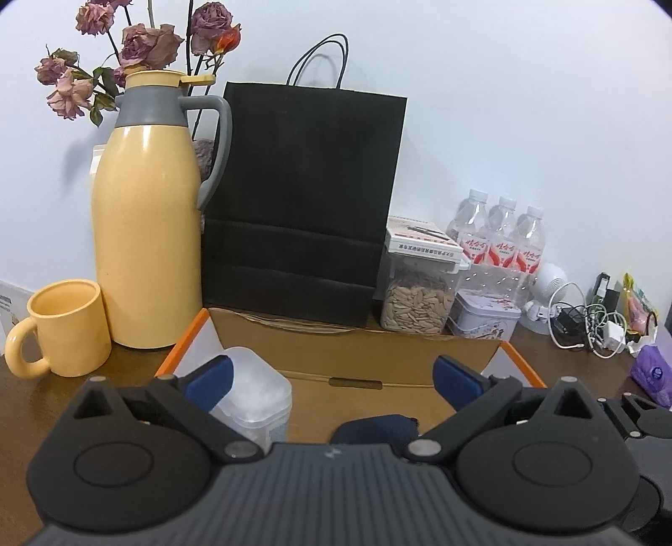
(1) What distance is there between pixel <405, 132> and pixel <101, 285>? Measure in inches. Just the number.
Solution: 19.4
(2) camera to pixel <555, 111> distance pls
Measure in inches. Just the number.
Solution: 16.9
(3) Please report the distance between the lens and pixel <408, 423>. Measure in inches. Just the number.
Solution: 9.2
(4) distance from camera to pixel <384, 370>? Measure in inches. Just the number.
Solution: 12.8
(5) How far is pixel <450, 371> from me, looking through this camera? Measure in inches. Just the number.
Solution: 4.8
(6) Pixel <405, 132> vs pixel <441, 339>: is the first one nearer the camera? Return a boolean.
Solution: false
(7) From where this photo was taken, how far away is pixel <101, 285>? Measure in inches. Just the number.
Solution: 11.2
